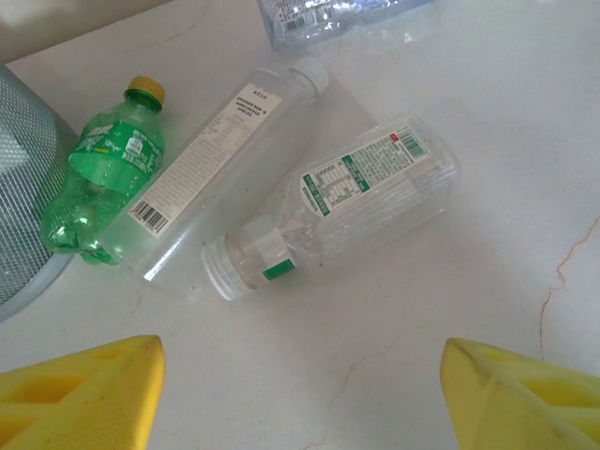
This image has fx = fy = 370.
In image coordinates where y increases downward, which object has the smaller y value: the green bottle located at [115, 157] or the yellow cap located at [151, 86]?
the yellow cap

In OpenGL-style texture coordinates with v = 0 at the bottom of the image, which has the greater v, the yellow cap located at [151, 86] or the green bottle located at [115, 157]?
the yellow cap

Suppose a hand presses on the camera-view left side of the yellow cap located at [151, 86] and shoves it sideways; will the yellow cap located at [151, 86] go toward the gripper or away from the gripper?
toward the gripper

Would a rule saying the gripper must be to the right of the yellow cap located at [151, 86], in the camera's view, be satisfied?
yes

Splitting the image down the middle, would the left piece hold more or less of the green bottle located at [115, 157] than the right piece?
more

